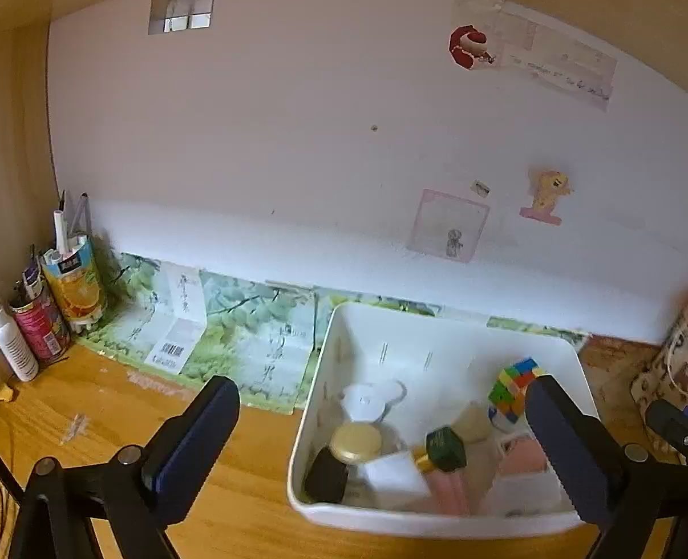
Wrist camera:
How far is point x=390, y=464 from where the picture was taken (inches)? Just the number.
11.7
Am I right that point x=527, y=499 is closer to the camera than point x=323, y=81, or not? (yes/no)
Yes
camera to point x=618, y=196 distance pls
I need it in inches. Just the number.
11.5
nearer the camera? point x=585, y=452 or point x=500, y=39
point x=585, y=452
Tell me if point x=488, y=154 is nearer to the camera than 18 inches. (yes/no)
Yes
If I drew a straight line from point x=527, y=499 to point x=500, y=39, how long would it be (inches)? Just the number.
15.9
